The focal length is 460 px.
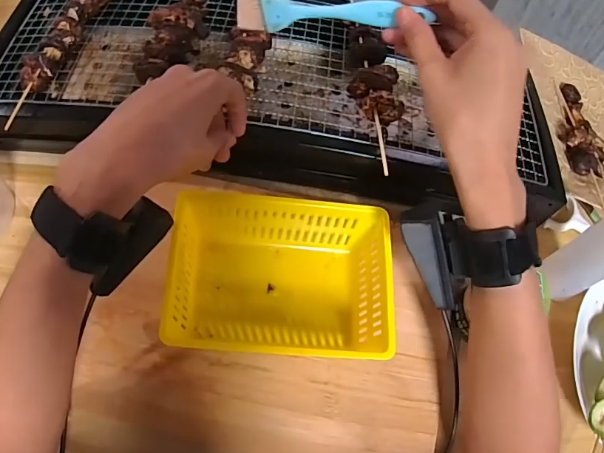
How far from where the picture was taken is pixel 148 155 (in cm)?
23.8

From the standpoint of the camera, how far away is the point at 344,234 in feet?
1.207

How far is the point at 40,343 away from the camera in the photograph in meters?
0.221

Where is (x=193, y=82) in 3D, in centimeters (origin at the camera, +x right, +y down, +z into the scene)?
(-6.6, -9.1, 27.1)

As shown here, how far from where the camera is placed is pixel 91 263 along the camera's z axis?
23.5 cm

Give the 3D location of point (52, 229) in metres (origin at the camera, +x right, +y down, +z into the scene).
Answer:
(-0.132, -0.001, 0.217)

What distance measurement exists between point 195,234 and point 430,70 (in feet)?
0.708

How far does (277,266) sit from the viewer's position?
36.7cm

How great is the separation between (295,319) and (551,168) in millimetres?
298

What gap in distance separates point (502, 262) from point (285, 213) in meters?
0.164

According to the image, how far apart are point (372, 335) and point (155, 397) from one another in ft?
0.549

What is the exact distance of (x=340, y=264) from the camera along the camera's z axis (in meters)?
0.377

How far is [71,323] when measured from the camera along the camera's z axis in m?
0.243

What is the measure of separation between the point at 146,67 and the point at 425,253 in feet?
0.877

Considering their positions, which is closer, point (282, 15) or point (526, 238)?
point (526, 238)

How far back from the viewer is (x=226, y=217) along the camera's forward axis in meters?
0.344

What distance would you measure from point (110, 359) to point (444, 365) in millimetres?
268

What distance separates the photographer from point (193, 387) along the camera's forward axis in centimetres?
31.3

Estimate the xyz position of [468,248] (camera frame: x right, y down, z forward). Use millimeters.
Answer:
(103, 12, 268)
